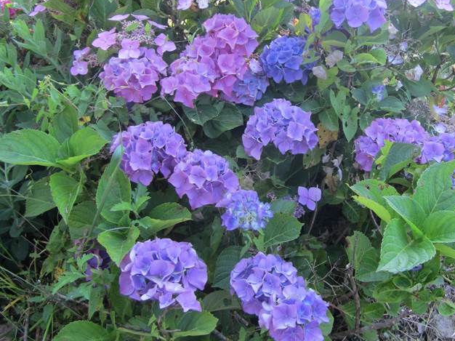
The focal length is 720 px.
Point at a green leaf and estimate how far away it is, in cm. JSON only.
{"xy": [113, 189], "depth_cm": 130.8}
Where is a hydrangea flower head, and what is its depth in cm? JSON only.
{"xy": [163, 273], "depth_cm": 119.8}
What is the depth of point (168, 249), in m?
1.22
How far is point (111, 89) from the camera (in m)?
1.50
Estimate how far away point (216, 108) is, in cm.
156.1
